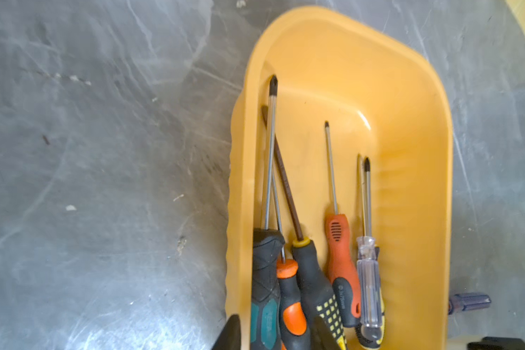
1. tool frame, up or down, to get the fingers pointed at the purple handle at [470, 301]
Down.
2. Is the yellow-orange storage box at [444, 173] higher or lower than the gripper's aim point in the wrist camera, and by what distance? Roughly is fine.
Up 0.02 metres.
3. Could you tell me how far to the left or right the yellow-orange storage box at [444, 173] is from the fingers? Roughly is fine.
Right 0.13 metres.
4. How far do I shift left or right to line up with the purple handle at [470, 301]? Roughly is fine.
Right 0.24 metres.
